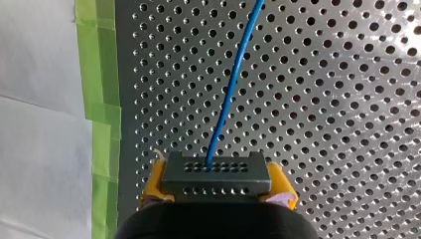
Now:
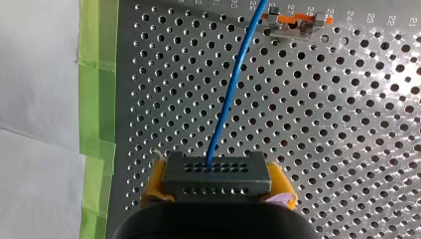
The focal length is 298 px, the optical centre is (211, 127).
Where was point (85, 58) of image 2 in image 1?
[83, 16]
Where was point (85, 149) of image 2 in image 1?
[91, 114]
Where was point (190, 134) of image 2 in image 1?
[197, 94]
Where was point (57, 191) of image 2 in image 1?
[66, 158]
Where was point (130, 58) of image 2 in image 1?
[129, 13]
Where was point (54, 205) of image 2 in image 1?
[64, 172]
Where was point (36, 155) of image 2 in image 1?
[42, 123]
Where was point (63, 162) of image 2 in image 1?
[69, 129]
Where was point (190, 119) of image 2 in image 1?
[196, 78]
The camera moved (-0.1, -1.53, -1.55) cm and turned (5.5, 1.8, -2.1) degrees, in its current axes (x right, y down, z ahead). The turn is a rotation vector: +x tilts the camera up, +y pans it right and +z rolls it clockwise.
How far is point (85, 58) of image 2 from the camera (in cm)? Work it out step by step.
In image 1: (83, 16)
Lens distortion: small
Corrected for the turn = (83, 16) rotated by (-5.5, -1.8, 2.1) degrees = (80, 42)
Shift in y = 42 - 58 = -16 px
Pixels from centre = 42 - 127 = -85 px
Depth = (focal length · move down - pixels from centre · move ahead) / shift = (298 · (-1.53) - (-85) · (-1.55)) / (-16) = (-455.94 - 131.75) / (-16) = -587.69 / (-16) = 36.7 cm
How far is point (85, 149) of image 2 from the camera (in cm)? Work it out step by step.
In image 1: (91, 114)
Lens distortion: small
Corrected for the turn = (91, 114) rotated by (-5.5, -1.8, 2.1) degrees = (80, 138)
Shift in y = 138 - 149 = -11 px
Pixels from centre = 138 - 127 = 11 px
Depth = (focal length · move down - pixels from centre · move ahead) / shift = (298 · (-1.53) - 11 · (-1.55)) / (-11) = (-455.94 - (-17.05)) / (-11) = -438.89 / (-11) = 39.9 cm
